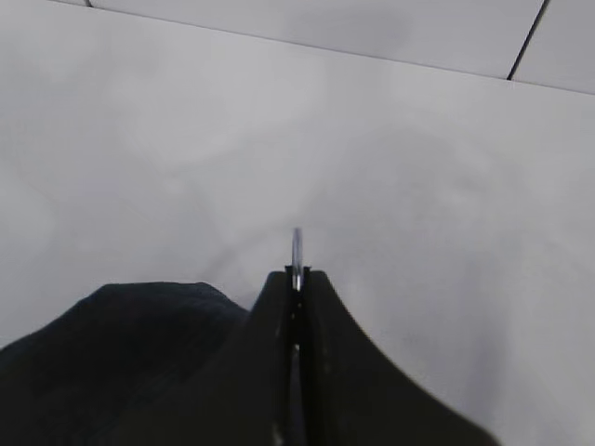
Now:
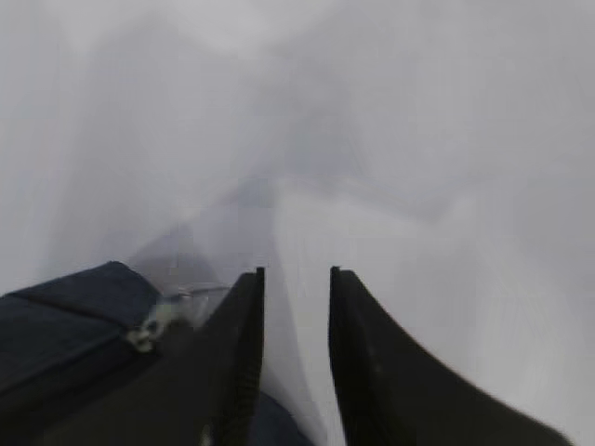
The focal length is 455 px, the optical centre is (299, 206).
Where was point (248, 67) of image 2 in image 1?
[297, 213]
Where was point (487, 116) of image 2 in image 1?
[440, 277]
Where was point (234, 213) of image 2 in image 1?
hidden
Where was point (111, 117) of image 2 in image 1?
[190, 223]
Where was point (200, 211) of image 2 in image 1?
[247, 300]
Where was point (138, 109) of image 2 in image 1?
[213, 222]
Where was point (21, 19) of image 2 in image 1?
[131, 140]
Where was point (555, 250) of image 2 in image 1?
[473, 364]
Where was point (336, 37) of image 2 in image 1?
[356, 210]
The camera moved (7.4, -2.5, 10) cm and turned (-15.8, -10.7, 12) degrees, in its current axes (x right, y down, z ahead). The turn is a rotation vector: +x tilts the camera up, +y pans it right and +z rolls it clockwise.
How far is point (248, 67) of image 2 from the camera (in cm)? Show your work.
In image 1: (297, 213)
Lens distortion: small
Without the rotation = (297, 213) rotated by (15.8, 10.7, -12) degrees = (372, 75)
Parallax in x = 372 - 248 = 124 px
Pixels from centre = 372 - 299 = 73 px
Depth = (focal length · move right - pixels from centre · move ahead) / parallax = (455 · 7.4 - 73 · 10) / 124 = (3367 - 730) / 124 = 2637 / 124 = 21.3 cm
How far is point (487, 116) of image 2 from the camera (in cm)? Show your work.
In image 1: (440, 277)
Lens distortion: small
Without the rotation = (440, 277) rotated by (15.8, 10.7, -12) degrees = (540, 109)
Parallax in x = 540 - 487 = 53 px
Pixels from centre = 540 - 299 = 241 px
Depth = (focal length · move right - pixels from centre · move ahead) / parallax = (455 · 7.4 - 241 · 10) / 53 = (3367 - 2410) / 53 = 957 / 53 = 18.1 cm
